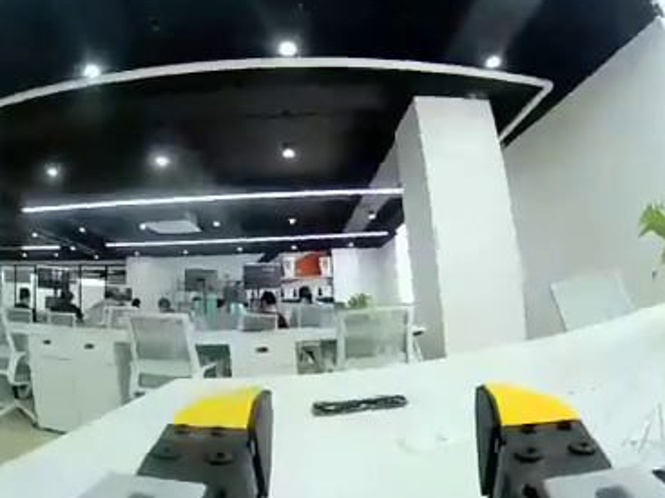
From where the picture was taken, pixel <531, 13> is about 2.050 m away.
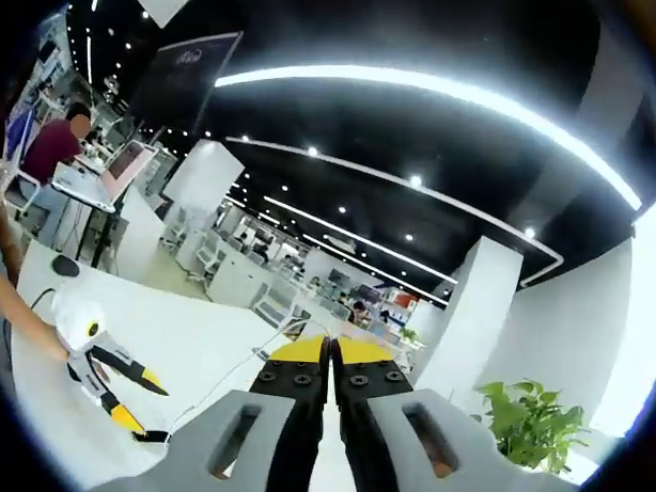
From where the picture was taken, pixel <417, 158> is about 2.419 m away.
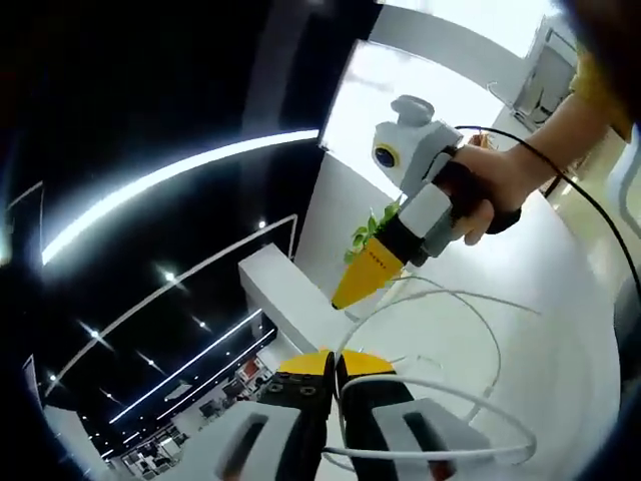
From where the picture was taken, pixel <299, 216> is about 3.586 m away.
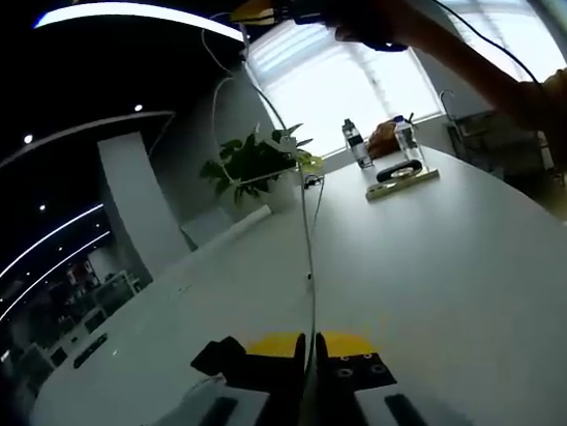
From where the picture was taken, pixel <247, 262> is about 0.374 m away.
